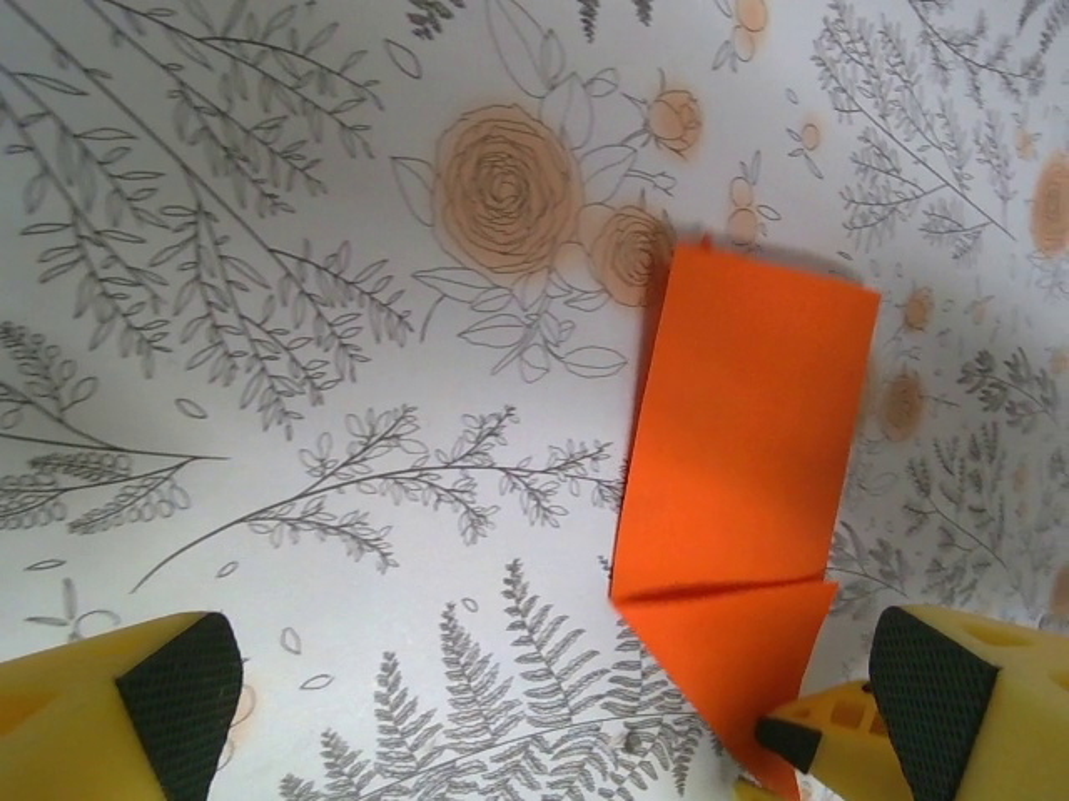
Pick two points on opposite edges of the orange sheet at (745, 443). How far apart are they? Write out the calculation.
Actual span ≈ 14.8 cm
Opposite edges: (701, 713), (775, 265)
Apparent span = √((775 - 701)² + (713 - 265)²) = 454 px
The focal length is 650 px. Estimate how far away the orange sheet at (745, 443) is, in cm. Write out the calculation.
Distance from the camera = focal length × actual span / apparent span = 650 × 14.8 / 454 = 21.2 cm
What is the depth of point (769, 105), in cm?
19.6
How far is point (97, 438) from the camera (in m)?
0.12
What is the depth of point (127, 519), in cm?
12.2
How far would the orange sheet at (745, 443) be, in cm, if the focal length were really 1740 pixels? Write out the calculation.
Distance from the camera = focal length × actual span / apparent span = 1740 × 14.8 / 454 = 56.7 cm
